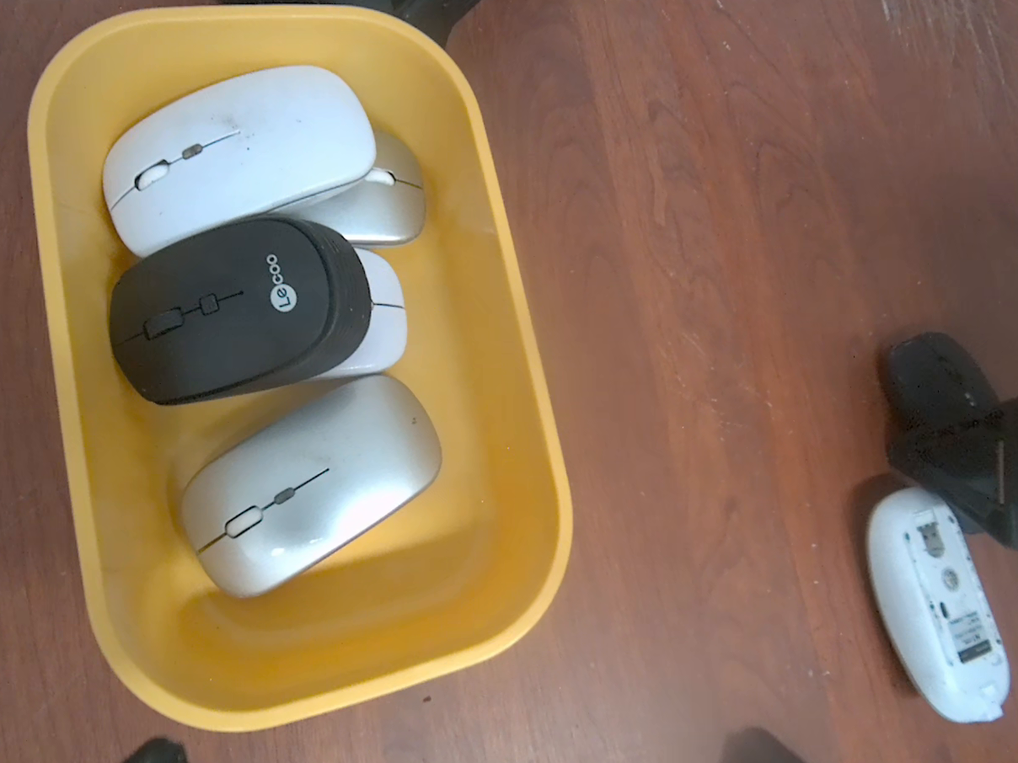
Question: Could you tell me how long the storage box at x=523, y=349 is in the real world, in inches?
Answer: It comes to about 9.8 inches.

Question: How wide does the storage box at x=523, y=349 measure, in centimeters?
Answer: Probably around 16.5 centimeters.

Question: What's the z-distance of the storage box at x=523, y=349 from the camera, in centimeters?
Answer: That's 22.3 centimeters.

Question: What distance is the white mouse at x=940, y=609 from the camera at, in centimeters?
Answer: Approximately 29.0 centimeters.

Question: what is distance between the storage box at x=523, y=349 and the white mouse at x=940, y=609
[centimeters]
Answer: ~25.9 centimeters

